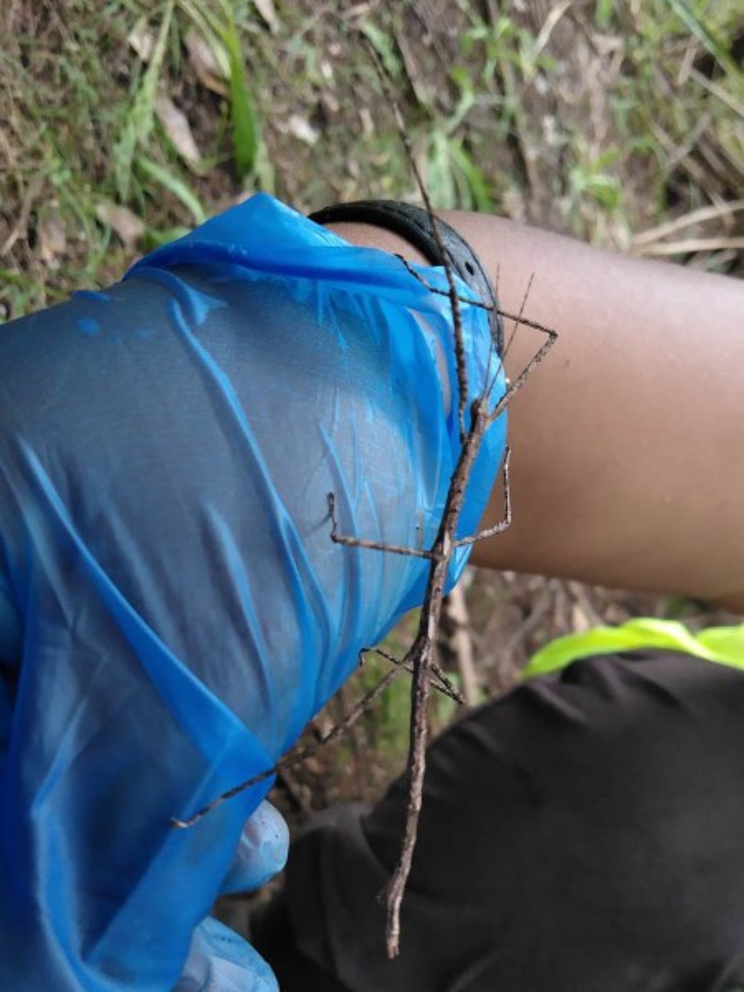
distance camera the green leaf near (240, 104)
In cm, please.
72.4
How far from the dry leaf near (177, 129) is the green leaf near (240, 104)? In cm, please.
3.3
